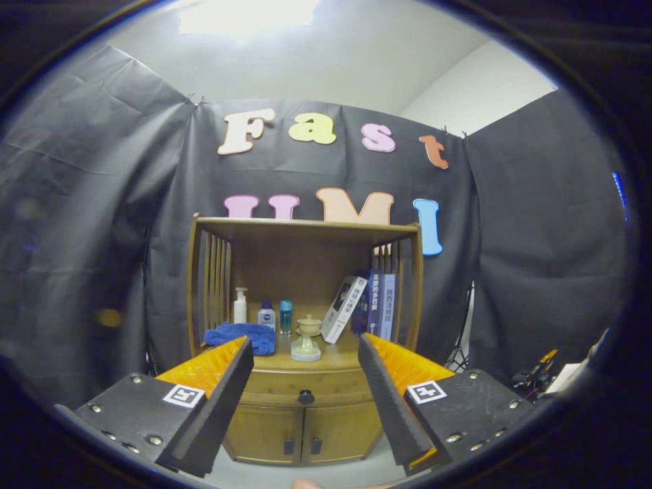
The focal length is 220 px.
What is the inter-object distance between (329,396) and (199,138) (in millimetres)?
1362

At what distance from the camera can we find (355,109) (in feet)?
3.939

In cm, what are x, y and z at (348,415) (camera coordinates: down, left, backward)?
(50.8, -7.2, -40.7)

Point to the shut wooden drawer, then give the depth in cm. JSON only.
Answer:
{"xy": [275, 388], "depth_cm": 39.9}

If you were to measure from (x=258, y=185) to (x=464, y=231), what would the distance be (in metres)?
1.086

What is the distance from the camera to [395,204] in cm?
101.5

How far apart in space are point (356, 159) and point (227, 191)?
656 millimetres

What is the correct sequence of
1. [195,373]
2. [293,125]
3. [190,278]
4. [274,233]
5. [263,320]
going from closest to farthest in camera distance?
[195,373] < [190,278] < [274,233] < [263,320] < [293,125]

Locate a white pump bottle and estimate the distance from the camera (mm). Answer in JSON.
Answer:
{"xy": [240, 305], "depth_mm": 685}

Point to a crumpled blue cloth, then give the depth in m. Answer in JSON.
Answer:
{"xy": [261, 339], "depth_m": 0.490}

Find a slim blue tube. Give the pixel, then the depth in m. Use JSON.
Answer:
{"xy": [286, 316], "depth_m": 0.698}

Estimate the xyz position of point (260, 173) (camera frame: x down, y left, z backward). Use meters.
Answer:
(-0.375, 0.292, -0.938)

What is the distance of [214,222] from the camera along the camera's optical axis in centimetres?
46.9

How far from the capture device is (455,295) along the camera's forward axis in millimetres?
1015

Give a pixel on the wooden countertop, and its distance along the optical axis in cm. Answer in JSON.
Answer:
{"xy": [336, 358], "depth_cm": 50.6}

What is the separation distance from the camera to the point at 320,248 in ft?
2.797

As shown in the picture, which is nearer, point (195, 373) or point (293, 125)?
point (195, 373)

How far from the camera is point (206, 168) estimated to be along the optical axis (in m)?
0.900

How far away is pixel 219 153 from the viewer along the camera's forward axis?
0.938 m

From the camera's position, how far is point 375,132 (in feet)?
3.763

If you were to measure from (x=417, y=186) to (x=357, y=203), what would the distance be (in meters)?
0.388

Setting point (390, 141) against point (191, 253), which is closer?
point (191, 253)
